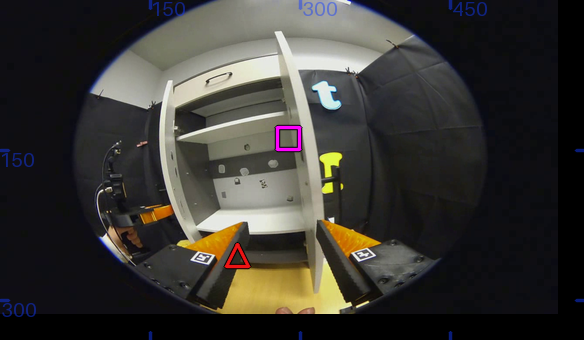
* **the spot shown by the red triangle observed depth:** 8.6 centimeters.
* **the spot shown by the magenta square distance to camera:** 49.8 centimeters.
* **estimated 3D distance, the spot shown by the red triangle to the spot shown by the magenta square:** 46.9 centimeters.
